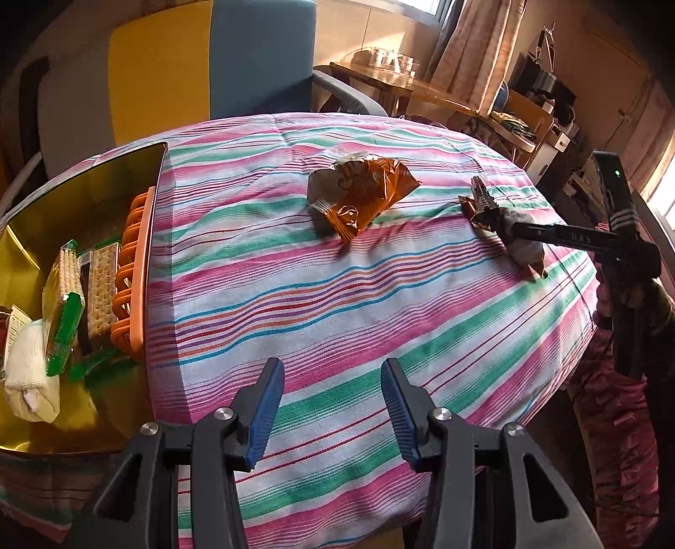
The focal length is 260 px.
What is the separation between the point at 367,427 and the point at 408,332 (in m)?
0.074

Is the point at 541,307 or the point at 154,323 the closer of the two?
the point at 154,323

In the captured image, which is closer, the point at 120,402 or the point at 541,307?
the point at 120,402

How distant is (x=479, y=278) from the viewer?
8.96 inches

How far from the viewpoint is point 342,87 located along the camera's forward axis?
603 mm

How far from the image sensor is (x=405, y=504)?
0.380 ft

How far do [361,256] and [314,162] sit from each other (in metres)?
0.156

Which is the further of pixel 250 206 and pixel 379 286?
pixel 250 206

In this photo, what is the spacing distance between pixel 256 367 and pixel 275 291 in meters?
0.058

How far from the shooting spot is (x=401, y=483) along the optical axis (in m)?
0.123

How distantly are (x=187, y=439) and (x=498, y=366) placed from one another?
214 mm

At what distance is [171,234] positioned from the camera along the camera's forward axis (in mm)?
192

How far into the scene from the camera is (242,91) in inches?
25.45

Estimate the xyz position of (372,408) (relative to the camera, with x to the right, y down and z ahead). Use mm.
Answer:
(25, 69, 146)

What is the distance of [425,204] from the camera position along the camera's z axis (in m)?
0.282

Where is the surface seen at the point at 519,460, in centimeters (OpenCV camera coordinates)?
(5.5, 4.8, 4.9)

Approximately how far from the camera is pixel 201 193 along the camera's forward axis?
233 millimetres

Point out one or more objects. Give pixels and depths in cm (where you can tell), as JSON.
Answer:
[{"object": "white sock", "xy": [30, 376]}, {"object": "striped cloth", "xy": [338, 296], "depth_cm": 18.9}, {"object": "orange clip", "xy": [135, 270], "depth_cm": 11.1}, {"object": "orange snack bag", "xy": [363, 194], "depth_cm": 21.7}, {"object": "gold container", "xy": [80, 199]}]
